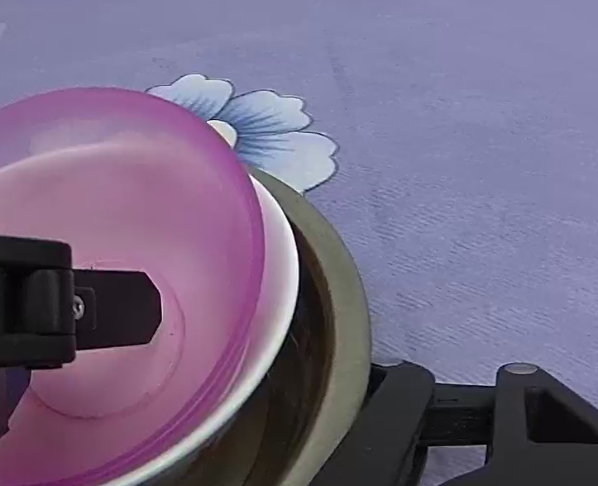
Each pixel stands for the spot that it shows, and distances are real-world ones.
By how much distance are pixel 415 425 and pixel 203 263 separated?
0.07 meters

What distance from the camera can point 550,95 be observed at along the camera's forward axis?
0.26 m

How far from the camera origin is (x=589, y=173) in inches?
8.59

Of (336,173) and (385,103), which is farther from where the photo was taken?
(385,103)

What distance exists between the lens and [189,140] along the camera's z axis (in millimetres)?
136

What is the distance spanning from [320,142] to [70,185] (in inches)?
4.90

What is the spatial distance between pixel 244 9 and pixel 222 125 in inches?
5.07

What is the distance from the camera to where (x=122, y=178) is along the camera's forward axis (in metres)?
0.14

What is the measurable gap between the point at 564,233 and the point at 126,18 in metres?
0.30

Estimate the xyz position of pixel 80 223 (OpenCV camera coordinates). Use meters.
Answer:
(-0.053, -0.004, 0.145)

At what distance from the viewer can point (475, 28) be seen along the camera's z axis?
1.010 ft

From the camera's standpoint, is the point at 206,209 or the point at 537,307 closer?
the point at 206,209

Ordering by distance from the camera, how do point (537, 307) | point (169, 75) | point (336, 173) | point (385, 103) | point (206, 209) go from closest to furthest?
point (206, 209) < point (537, 307) < point (336, 173) < point (385, 103) < point (169, 75)

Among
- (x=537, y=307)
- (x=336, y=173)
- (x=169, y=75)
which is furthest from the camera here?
(x=169, y=75)

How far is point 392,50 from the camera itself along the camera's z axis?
0.30 metres

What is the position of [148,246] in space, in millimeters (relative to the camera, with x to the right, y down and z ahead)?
(-35, 1, 142)

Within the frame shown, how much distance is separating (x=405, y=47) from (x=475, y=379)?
190 millimetres

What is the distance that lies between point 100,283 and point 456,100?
0.648 ft

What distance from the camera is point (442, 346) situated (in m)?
0.17

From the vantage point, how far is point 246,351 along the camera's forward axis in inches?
4.15

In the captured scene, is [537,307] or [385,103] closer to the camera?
[537,307]

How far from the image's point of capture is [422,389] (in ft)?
0.31

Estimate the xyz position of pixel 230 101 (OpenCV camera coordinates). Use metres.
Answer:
(-0.031, -0.065, 0.279)
